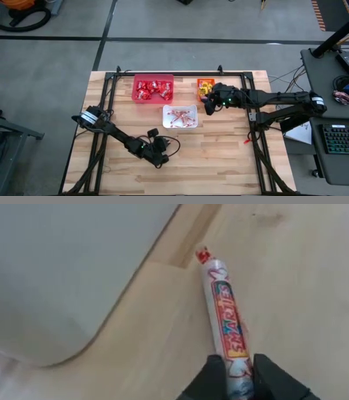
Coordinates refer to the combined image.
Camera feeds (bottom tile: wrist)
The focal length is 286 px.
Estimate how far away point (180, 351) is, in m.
0.112
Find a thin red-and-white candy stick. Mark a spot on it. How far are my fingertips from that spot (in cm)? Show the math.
Where the fingertips would meet: at (236, 369), depth ≈ 11.0 cm
Thin red-and-white candy stick: at (228, 330), depth ≈ 10.4 cm
Forward = object depth − fingertip depth = 10.4 − 11.0 = -0.6 cm
Right of the fingertips ≈ -0.3 cm
Down from the fingertips ≈ -1.5 cm
Distance = √(forward² + right² + down²) = √((-0.6)² + (-0.3)² + (-1.5)²) = 1.6 cm
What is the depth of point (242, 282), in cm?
12.2
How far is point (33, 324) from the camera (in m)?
0.100
